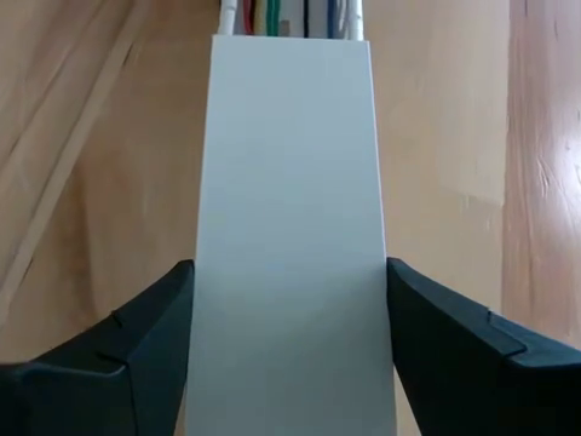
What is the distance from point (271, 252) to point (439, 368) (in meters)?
0.04

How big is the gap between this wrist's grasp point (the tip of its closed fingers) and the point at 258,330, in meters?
0.02

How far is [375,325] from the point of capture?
3.71 inches

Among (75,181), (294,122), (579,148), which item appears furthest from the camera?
(579,148)

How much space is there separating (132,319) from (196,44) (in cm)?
14.0

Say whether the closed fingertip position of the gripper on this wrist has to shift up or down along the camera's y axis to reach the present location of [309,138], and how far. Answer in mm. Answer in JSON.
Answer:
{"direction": "up", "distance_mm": 40}

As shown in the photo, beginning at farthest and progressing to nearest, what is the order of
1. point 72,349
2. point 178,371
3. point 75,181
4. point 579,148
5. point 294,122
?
point 579,148 > point 75,181 > point 294,122 > point 178,371 > point 72,349

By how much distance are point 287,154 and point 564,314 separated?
0.441 feet

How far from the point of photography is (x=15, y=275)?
12.7cm

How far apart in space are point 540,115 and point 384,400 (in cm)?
16.1

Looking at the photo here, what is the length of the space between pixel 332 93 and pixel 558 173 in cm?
12.7

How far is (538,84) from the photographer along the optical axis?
19.4 centimetres

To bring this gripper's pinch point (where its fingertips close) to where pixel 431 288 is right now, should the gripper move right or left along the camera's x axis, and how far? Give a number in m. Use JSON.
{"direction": "right", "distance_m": 0.028}

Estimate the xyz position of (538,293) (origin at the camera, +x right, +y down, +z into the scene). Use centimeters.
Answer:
(9.7, 3.0, 16.0)

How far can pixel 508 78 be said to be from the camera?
19.0cm

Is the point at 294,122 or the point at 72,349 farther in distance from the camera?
the point at 294,122

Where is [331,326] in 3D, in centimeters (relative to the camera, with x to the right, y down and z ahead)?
(0.9, 2.6, 9.3)

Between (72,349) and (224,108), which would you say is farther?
(224,108)

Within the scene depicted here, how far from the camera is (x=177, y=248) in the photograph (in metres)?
0.14

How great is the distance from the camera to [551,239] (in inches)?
6.67

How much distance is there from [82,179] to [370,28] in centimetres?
13.7

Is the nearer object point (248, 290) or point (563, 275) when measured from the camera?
point (248, 290)

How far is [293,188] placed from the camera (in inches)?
4.05

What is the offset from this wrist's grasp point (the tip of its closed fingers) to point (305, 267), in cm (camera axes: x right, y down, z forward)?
(0.0, -0.7, -1.3)

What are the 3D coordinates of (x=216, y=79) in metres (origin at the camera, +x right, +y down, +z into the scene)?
(-0.022, -0.040, 0.112)

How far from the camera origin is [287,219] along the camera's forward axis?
0.10m

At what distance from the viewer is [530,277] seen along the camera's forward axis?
0.529ft
